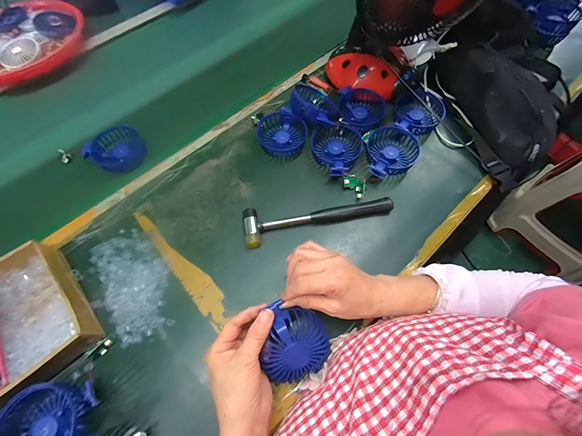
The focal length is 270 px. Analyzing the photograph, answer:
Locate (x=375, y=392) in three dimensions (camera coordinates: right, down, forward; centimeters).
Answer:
(7.7, 16.0, 24.9)

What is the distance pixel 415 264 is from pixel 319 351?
0.654 ft

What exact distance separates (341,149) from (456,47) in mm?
352

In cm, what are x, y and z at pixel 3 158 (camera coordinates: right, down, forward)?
(-65.8, -13.5, 62.5)

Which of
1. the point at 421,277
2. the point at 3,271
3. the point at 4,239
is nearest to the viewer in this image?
the point at 421,277

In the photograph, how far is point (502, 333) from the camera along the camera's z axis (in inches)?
9.43

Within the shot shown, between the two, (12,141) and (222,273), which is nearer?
(222,273)

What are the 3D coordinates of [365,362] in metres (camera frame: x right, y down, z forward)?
(0.075, 0.145, 0.275)

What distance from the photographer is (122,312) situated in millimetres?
385

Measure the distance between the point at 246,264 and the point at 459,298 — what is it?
0.931 feet

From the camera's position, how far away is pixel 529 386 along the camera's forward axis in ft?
0.635

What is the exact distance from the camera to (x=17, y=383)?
1.080 ft

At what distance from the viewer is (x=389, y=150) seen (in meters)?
0.485

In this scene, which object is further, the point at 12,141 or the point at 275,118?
the point at 12,141

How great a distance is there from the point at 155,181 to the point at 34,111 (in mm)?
461

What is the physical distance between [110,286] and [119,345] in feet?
0.277

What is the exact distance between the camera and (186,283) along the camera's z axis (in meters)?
0.411

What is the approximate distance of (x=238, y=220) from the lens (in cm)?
45.3

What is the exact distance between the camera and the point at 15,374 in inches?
12.92

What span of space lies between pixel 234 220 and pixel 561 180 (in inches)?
39.44

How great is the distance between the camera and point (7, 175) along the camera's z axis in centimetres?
62.7

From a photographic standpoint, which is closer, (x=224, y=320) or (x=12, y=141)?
(x=224, y=320)

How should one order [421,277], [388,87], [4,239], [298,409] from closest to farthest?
[298,409], [421,277], [388,87], [4,239]
